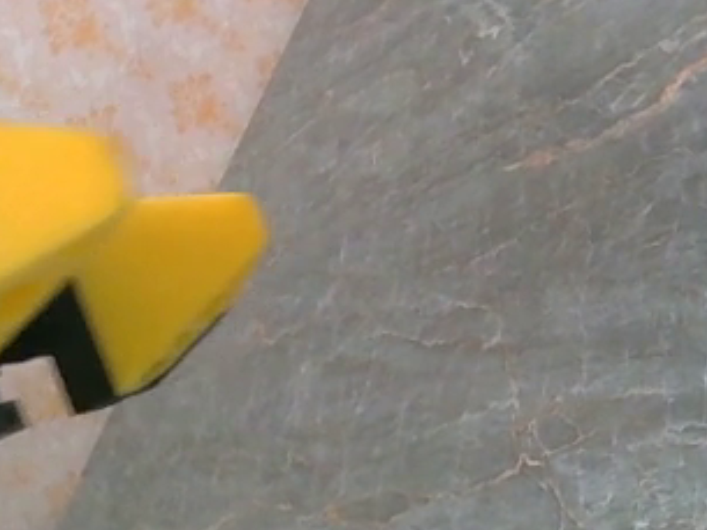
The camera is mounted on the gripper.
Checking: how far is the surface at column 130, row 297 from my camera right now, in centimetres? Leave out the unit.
24.8
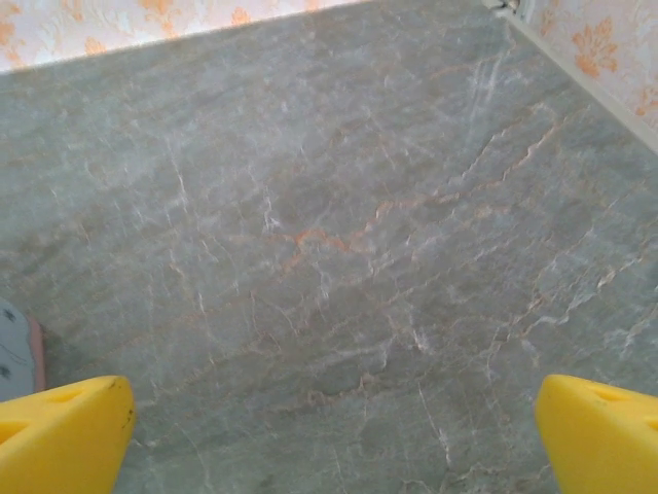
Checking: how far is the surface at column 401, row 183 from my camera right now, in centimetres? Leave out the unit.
23.4
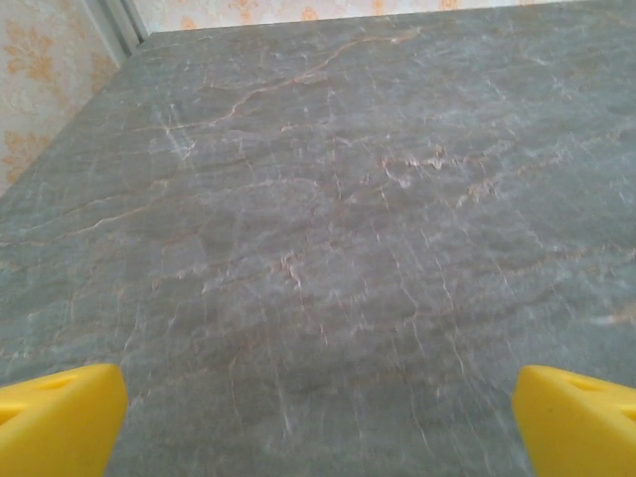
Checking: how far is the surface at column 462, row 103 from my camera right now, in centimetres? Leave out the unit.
26.7
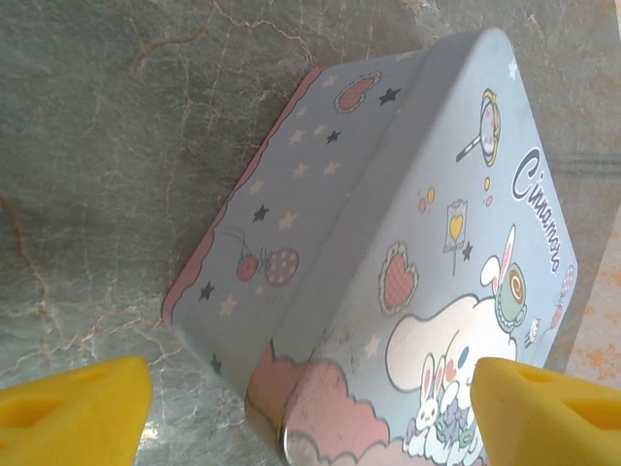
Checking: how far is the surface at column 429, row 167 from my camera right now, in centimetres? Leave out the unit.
10.0
